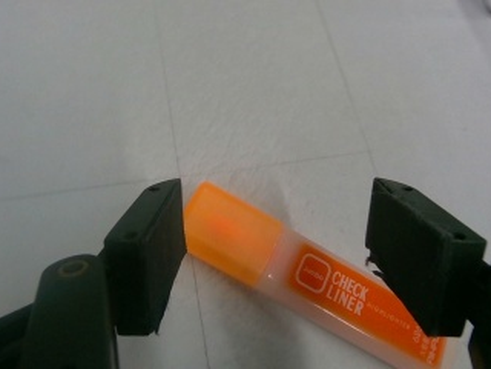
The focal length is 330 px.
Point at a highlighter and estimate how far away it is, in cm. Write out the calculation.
Pixel: (238, 240)
Opposite edges: (302, 314), (334, 255)
Span in the image = √((334 − 302)² + (314 − 255)²) = 67 px
Physical span ≈ 2.5 cm
Depth = focal length × physical span / span in the image = 330 × 2.5 / 67 = 12.3 cm
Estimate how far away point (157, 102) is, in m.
0.155
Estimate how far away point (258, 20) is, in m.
0.181
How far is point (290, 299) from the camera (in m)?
0.122
